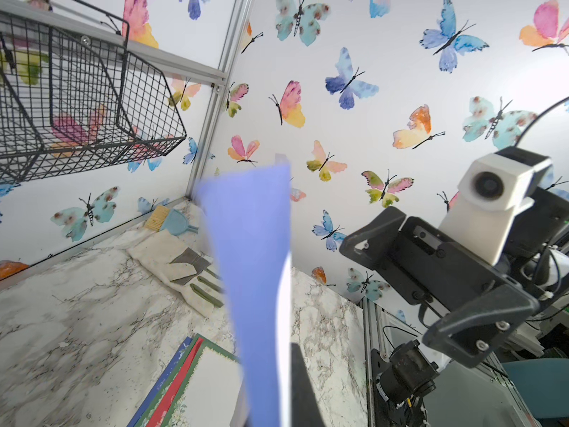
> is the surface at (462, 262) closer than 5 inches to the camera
no
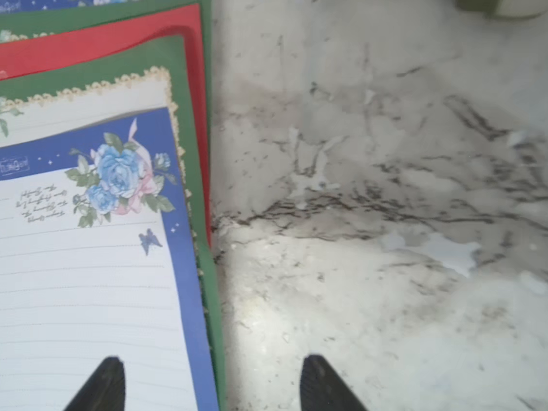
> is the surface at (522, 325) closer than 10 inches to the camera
yes
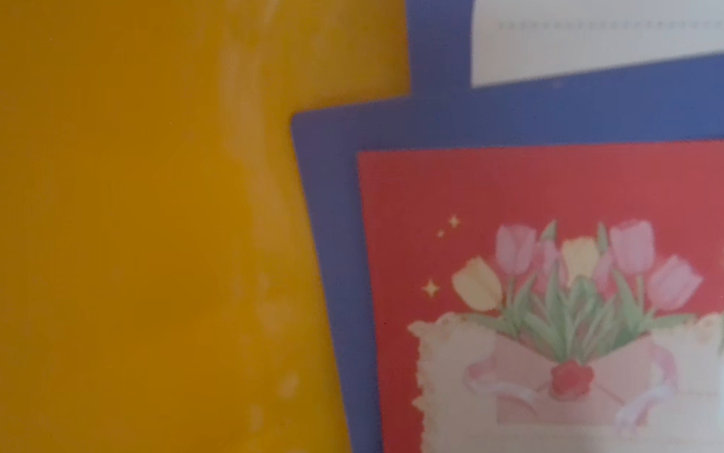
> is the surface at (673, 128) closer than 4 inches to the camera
yes
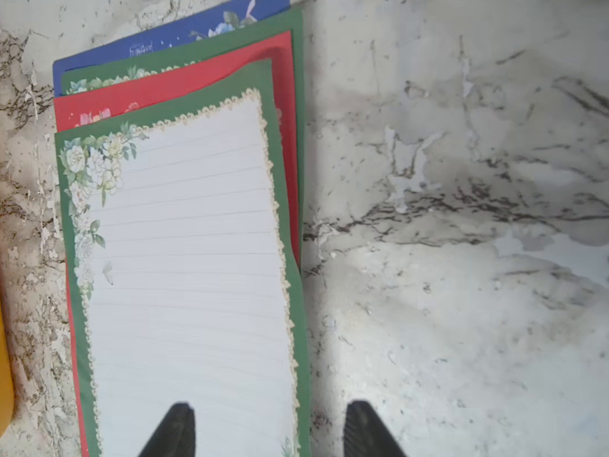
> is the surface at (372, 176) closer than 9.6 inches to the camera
yes
